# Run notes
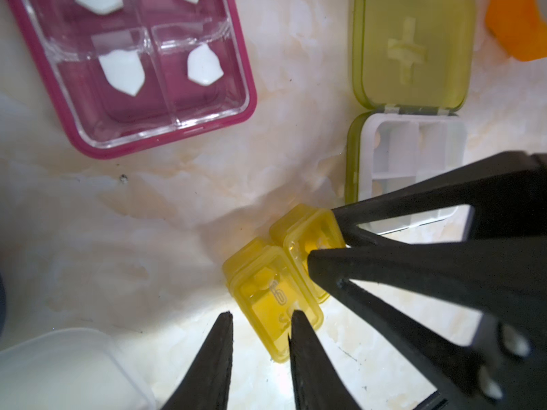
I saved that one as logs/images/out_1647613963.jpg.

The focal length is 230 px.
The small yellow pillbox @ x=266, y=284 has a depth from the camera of 10.0 cm.
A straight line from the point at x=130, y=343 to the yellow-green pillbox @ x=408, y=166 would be 17.3 cm long.
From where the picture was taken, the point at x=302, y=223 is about 10.7 cm away.
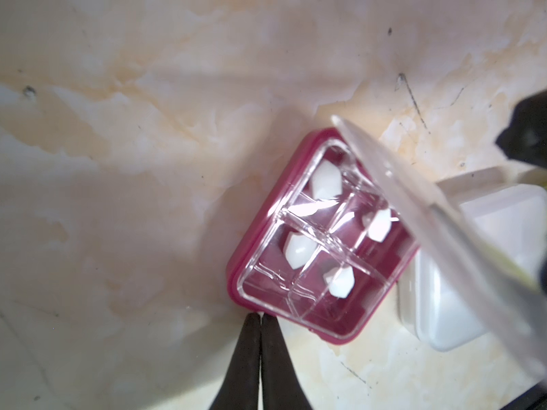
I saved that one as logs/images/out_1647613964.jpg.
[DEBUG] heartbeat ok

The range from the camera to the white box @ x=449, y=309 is 12.1 cm.
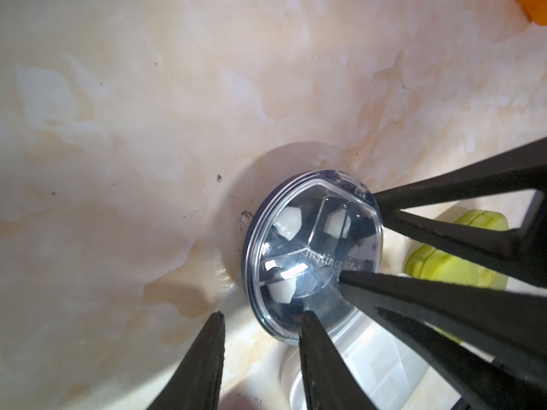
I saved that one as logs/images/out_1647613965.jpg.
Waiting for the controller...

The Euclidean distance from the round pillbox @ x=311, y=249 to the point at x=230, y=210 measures 4.1 cm.
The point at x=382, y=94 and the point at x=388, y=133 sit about 2.2 cm from each other.
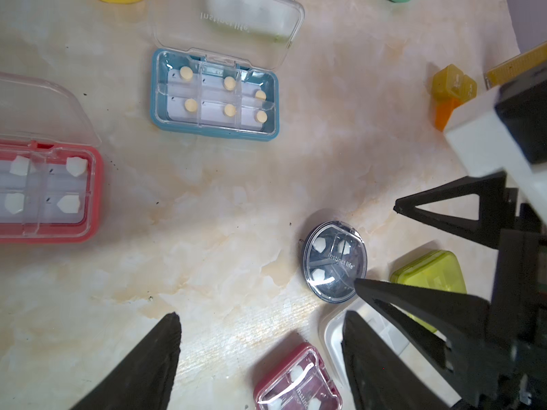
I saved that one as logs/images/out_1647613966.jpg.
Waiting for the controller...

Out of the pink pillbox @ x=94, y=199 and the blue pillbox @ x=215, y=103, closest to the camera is the pink pillbox.
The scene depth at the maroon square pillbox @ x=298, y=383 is 21.1 cm.
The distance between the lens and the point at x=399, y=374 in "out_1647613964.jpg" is 14.6 cm.
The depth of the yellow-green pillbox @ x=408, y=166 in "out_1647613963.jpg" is 14.6 cm.
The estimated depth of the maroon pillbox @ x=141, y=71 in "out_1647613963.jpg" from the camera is 7.8 cm.
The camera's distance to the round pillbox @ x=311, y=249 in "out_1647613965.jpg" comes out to 10.9 cm.
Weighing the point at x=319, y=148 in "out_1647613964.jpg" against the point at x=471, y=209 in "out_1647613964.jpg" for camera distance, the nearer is the point at x=319, y=148 in "out_1647613964.jpg".
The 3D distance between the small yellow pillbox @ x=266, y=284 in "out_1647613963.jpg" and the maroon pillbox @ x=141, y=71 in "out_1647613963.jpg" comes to 9.1 cm.
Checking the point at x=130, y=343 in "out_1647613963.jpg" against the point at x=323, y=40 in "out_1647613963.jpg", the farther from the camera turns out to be the point at x=323, y=40 in "out_1647613963.jpg".
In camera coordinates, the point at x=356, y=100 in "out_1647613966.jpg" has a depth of 28.6 cm.
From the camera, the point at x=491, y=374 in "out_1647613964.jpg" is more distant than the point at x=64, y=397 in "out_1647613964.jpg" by 11.3 cm.
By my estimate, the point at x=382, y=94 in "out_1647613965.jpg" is 13.5 cm from the camera.
